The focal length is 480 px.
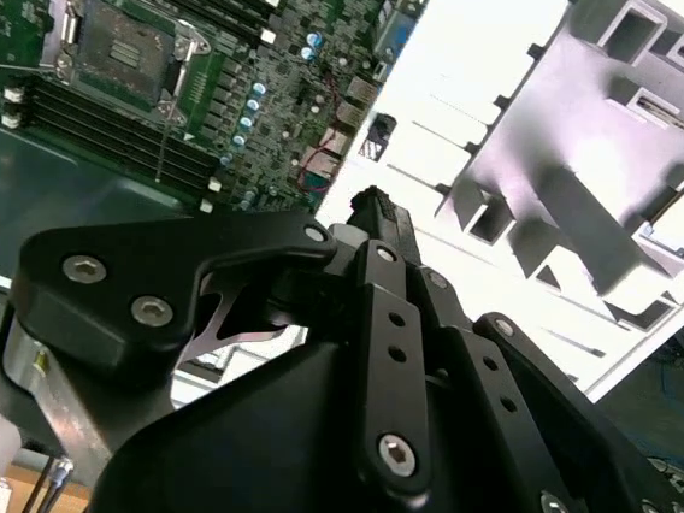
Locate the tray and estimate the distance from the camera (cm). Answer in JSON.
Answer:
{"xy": [566, 111], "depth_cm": 34.3}

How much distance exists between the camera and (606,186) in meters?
0.372

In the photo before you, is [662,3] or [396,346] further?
[662,3]

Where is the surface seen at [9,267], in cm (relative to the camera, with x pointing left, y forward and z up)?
(17.4, 24.8, -0.6)

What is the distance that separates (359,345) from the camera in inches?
3.38

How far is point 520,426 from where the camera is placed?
0.081m

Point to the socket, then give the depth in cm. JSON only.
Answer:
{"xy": [119, 41], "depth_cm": 31.7}

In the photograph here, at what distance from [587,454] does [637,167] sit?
34.1 centimetres

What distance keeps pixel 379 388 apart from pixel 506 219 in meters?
0.306

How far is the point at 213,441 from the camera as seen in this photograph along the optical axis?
63mm

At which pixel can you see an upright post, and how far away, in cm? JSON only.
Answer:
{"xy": [583, 225], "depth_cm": 31.4}

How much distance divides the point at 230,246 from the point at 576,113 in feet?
1.079

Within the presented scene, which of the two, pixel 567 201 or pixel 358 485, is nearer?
pixel 358 485

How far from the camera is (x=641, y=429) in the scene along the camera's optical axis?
5.746 feet

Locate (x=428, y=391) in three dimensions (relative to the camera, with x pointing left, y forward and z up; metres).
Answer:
(-0.017, 0.092, -0.026)

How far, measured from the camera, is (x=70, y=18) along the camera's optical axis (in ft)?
1.008

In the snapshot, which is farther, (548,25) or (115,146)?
(115,146)

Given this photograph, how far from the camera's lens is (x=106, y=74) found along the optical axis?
12.93 inches

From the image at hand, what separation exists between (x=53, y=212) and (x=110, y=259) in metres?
0.275

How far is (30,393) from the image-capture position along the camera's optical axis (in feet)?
0.266
